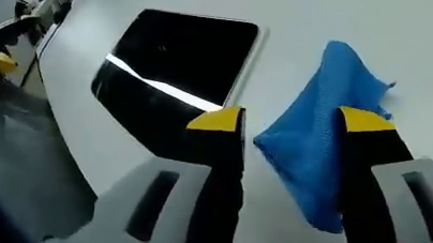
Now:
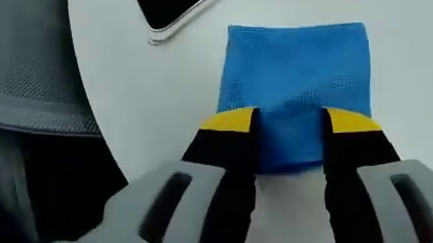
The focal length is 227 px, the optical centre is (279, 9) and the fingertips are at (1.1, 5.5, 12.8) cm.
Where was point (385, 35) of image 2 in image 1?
[382, 54]
